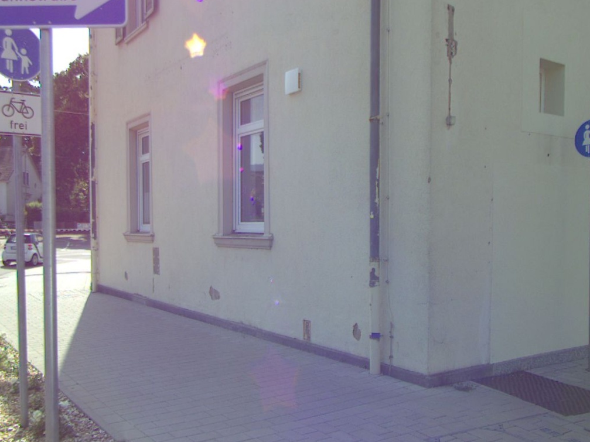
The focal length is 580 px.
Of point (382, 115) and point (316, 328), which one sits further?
point (316, 328)

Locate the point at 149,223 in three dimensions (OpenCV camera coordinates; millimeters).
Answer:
(-2892, 51, 11249)

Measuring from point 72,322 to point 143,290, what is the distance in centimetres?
226

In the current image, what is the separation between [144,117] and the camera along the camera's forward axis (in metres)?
11.4

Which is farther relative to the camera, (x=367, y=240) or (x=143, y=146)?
(x=143, y=146)

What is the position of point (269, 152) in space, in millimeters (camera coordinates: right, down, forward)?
(-364, -881, 7800)

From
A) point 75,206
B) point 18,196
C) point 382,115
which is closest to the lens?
point 382,115

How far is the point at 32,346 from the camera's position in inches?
290

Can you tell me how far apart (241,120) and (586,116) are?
4.81 meters

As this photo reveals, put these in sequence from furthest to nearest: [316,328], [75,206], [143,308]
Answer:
[75,206] → [143,308] → [316,328]

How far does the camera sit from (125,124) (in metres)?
12.3

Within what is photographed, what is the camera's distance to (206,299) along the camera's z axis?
9.34 metres

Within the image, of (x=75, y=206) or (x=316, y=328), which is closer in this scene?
(x=316, y=328)

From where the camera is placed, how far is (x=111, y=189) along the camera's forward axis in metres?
13.1

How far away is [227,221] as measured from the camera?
9002 millimetres

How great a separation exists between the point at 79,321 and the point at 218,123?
3.88m

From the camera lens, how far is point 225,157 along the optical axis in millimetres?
8992

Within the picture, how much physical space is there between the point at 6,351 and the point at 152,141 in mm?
5203

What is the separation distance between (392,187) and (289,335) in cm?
249

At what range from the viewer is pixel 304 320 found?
7.20 meters

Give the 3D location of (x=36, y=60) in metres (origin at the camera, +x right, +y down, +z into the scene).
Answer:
(-1.19, -0.71, 2.61)

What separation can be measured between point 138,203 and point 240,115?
436 cm

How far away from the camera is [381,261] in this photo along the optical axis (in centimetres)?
613
